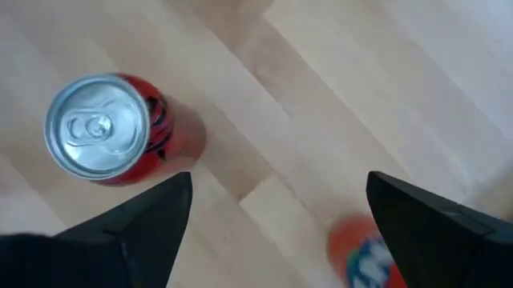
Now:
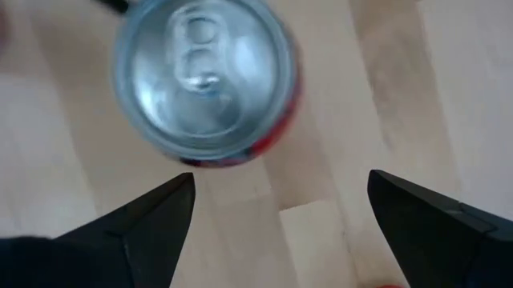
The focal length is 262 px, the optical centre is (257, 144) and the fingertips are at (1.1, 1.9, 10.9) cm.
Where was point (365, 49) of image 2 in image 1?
[242, 57]
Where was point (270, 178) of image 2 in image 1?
[220, 181]
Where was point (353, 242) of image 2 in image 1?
[305, 200]
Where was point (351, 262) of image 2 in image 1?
[311, 214]
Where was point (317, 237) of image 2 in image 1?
[277, 208]
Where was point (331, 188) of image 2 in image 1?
[267, 167]
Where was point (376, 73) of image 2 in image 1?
[258, 70]
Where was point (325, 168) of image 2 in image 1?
[255, 154]
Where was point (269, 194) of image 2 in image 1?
[226, 193]
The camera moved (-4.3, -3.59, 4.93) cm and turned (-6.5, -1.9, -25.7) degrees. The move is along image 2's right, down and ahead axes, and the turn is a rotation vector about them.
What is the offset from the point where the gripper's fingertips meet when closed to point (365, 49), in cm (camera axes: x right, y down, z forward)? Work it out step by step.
Same point in image 1: (242, 57)
Lens distortion: small
Without the rotation = (242, 57) rotated by (6.5, 1.9, 25.7) degrees = (298, 28)
Shift in x = 298 - 365 = -67 px
Pixels from centre = 298 - 257 = 41 px
Depth = (focal length * move right - pixels from centre * move ahead) / shift = (262 * (-4.3) - 41 * 4.93) / (-67) = (-1126.6 - 202.13) / (-67) = -1328.73 / (-67) = 19.8 cm
Right of the camera = (x - centre x) * depth / focal length = (365 - 257) * 19.8 / 262 = 8.2 cm
Down from the camera = (y - centre y) * depth / focal length = (49 - 144) * 19.8 / 262 = -7.2 cm
Offset = (right, down, depth) - fingertips = (8.2, -7.2, 19.8) - (1.1, 1.9, 10.9) = (7.1, -9.1, 8.9) cm
Between the fingers? no
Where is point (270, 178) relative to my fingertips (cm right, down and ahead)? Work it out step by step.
Same point in image 1: (220, 181)
Lens distortion: small
Without the rotation = (220, 181) rotated by (6.5, 1.9, 25.7) degrees = (223, 134)
Shift in x = 223 - 270 = -47 px
Pixels from centre = 223 - 257 = -34 px
Depth = (focal length * move right - pixels from centre * move ahead) / shift = (262 * (-4.3) - (-34) * 4.93) / (-47) = (-1126.6 - (-167.62)) / (-47) = -958.98 / (-47) = 20.4 cm
Right of the camera = (x - centre x) * depth / focal length = (270 - 257) * 20.4 / 262 = 1.0 cm
Down from the camera = (y - centre y) * depth / focal length = (178 - 144) * 20.4 / 262 = 2.6 cm
Offset = (right, down, depth) - fingertips = (1.0, 2.6, 20.4) - (1.1, 1.9, 10.9) = (-0.1, 0.7, 9.5) cm
Between the fingers? no
